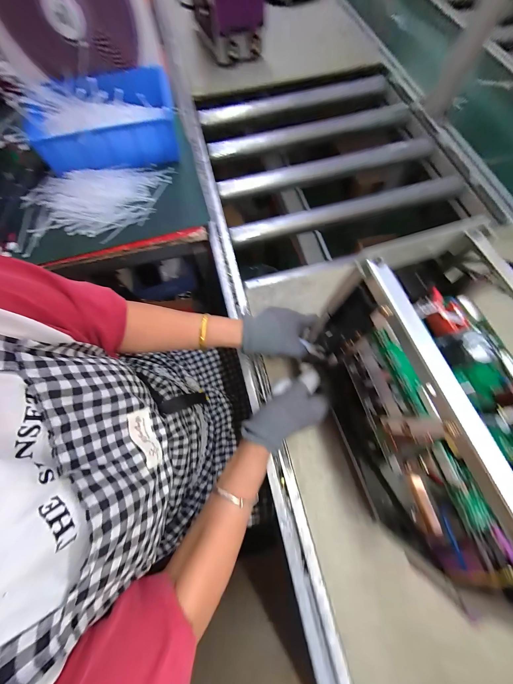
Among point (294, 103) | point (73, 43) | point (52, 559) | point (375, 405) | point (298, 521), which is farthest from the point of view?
point (294, 103)

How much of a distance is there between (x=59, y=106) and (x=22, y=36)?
0.424ft

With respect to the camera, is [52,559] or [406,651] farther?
[406,651]

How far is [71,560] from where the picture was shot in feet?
0.579

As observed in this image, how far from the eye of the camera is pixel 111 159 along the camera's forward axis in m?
0.528

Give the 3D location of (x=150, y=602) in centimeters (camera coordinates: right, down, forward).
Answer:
(-10.5, 25.9, 23.3)

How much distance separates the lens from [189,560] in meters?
0.268

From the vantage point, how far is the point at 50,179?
0.523 metres

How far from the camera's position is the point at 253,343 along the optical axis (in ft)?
1.190

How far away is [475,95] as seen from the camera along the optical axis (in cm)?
66.4

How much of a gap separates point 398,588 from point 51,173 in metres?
0.980

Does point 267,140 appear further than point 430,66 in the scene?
No

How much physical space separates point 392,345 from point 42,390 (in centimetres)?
31.7

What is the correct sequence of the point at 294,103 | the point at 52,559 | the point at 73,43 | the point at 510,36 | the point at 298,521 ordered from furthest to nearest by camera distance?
the point at 510,36, the point at 294,103, the point at 73,43, the point at 298,521, the point at 52,559

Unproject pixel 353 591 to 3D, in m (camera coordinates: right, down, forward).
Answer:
(0.128, 0.329, 0.310)

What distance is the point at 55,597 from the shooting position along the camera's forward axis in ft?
0.531

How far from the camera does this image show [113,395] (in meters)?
0.253

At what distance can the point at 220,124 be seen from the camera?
0.716m

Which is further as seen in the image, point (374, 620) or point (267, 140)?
point (267, 140)

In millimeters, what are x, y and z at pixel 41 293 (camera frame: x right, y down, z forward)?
(-236, -53, 258)

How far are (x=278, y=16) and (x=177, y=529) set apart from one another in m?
1.535

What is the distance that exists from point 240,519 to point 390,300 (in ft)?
0.977

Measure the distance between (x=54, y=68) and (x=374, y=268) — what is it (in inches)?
32.31
